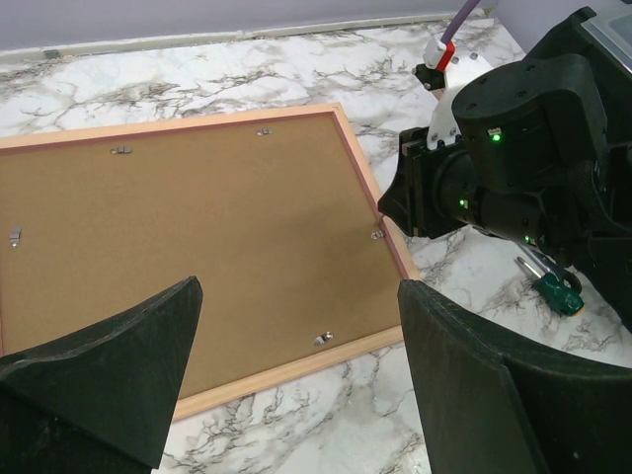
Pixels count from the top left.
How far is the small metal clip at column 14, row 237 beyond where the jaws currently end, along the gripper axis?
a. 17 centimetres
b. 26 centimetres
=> a. 17 centimetres
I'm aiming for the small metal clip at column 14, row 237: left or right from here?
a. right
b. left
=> b. left
